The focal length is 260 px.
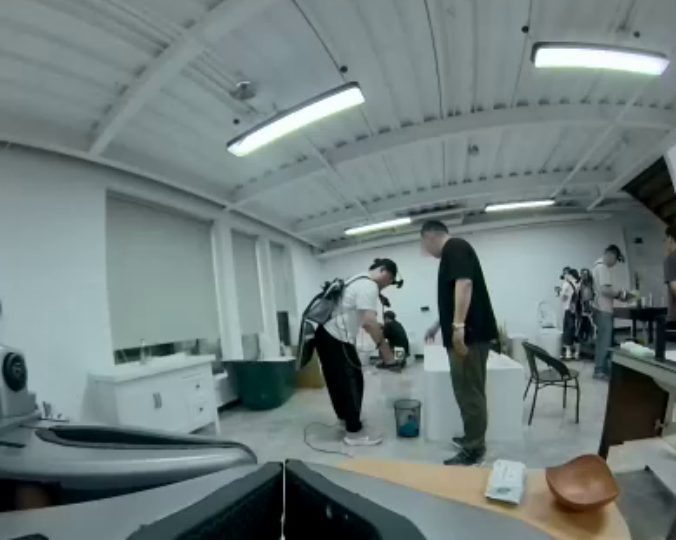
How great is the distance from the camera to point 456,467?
0.737 m

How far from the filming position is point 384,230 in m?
4.964

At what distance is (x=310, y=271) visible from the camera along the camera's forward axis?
16.269ft

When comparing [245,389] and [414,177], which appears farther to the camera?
[414,177]

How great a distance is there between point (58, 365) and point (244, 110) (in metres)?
2.461

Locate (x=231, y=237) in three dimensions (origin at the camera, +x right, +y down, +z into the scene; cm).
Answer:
(-141.3, -49.4, 343.2)

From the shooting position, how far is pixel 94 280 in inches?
62.00

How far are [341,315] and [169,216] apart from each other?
7.198ft

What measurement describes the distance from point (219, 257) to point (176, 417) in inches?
80.83

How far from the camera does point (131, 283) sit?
196.6 centimetres

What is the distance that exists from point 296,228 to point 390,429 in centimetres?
343.6

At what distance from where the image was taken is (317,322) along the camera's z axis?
1.884 metres

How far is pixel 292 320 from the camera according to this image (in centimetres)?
437.6

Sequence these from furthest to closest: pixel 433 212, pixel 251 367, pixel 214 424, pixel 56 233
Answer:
pixel 433 212, pixel 251 367, pixel 214 424, pixel 56 233

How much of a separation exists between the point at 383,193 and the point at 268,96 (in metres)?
2.419

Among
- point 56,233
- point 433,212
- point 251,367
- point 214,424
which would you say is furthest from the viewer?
point 433,212

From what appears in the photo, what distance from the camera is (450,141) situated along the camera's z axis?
292.5cm

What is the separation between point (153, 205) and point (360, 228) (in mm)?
3057

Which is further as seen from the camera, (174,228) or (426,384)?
(174,228)

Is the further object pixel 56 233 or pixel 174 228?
pixel 174 228

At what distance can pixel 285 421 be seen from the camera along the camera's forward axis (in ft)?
7.341

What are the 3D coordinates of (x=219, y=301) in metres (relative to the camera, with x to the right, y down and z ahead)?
(-1.466, 0.351, 3.044)

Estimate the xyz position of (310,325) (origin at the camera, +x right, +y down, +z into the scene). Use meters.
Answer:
(-0.198, 0.406, 1.902)
